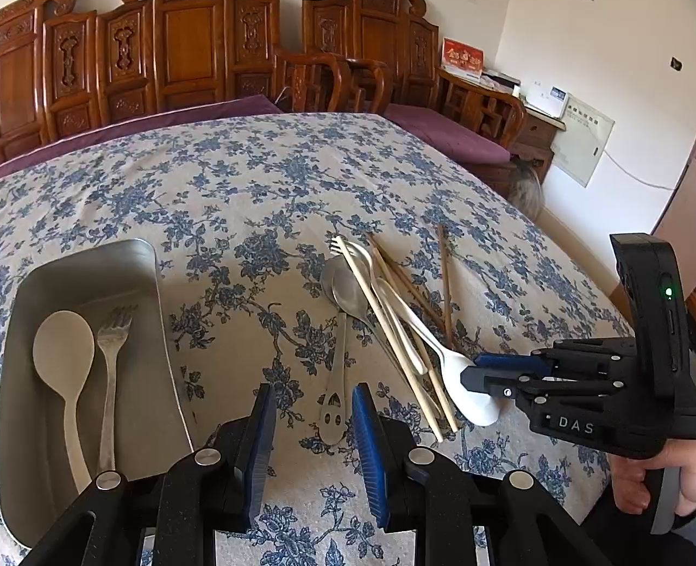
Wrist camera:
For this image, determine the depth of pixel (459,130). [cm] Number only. 118.1
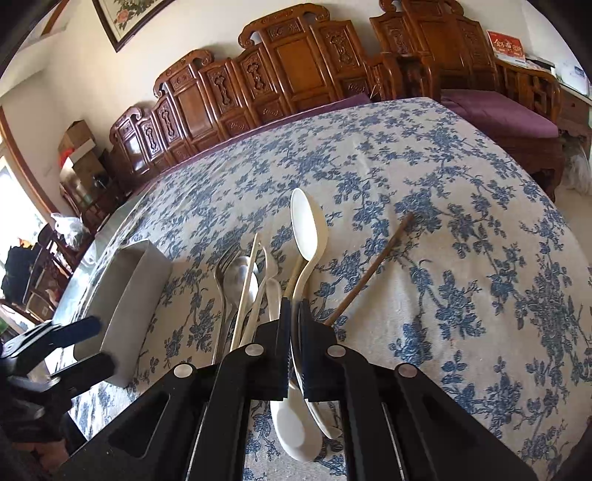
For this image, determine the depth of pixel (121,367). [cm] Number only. 18.1
